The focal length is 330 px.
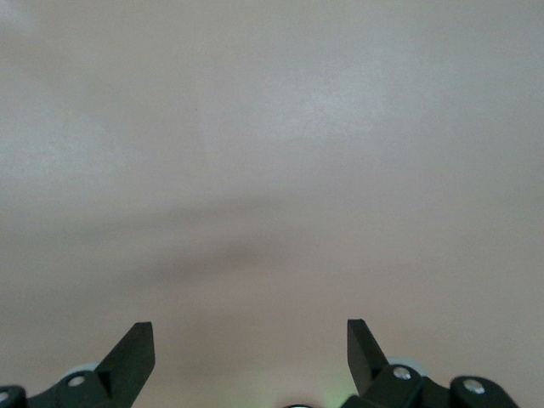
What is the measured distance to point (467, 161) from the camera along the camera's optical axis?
60.8 cm

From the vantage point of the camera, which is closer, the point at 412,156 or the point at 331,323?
the point at 412,156

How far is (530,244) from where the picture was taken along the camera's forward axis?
0.632 metres

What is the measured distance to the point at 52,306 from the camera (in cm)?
67.9

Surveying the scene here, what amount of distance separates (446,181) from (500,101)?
16.8 centimetres

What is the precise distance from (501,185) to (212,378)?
696 mm

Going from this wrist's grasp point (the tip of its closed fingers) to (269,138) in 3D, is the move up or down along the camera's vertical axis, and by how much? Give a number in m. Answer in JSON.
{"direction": "up", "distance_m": 0.183}

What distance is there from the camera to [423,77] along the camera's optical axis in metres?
0.584

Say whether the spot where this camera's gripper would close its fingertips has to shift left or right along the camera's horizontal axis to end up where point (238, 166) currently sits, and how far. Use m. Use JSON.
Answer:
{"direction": "left", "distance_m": 0.057}

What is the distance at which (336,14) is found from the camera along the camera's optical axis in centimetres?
57.1

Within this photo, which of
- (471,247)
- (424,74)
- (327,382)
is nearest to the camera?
(424,74)

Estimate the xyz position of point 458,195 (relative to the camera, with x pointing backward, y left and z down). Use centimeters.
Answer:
(-61.9, -34.9, -1.9)

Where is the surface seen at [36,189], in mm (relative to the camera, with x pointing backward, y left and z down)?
(-637, 465, -30)

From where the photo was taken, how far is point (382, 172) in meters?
0.616

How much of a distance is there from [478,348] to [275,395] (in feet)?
1.432

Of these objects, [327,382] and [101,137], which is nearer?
[101,137]

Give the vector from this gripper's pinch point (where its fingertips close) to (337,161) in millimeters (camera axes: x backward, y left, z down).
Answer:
(-452, -128, -141)

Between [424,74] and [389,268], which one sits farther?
[389,268]

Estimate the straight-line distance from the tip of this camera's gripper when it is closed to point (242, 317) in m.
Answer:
0.540

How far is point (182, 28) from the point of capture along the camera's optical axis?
58.2 cm

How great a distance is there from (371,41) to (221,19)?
0.881ft

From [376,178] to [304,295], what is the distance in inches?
10.59

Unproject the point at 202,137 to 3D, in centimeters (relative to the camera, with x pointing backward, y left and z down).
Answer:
(-61.4, 13.3, -12.7)

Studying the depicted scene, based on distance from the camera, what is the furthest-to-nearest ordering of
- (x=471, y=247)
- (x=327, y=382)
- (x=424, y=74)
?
(x=327, y=382), (x=471, y=247), (x=424, y=74)

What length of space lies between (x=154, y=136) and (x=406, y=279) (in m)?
0.562

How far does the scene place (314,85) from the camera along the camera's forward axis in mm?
595

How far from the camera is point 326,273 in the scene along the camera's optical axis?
653 millimetres
